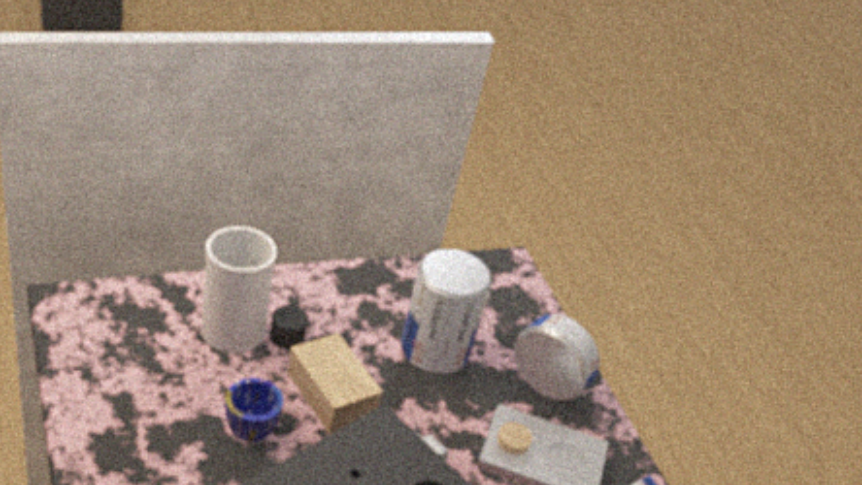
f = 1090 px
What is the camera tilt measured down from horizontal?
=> roughly 37°
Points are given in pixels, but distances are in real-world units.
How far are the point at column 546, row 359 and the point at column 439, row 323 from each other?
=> roughly 5 inches
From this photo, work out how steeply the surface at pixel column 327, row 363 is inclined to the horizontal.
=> roughly 0°
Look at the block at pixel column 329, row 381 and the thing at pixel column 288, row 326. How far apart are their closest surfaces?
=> roughly 1 inch
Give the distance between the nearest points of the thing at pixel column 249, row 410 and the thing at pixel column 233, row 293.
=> roughly 3 inches
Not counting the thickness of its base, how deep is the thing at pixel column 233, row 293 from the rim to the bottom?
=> roughly 4 inches
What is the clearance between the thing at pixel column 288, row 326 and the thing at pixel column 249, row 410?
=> roughly 3 inches
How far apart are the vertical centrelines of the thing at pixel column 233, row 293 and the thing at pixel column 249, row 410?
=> roughly 5 inches
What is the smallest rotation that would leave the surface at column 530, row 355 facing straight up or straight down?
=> roughly 90°
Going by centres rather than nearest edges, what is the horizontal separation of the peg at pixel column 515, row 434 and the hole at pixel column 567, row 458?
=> roughly 2 inches
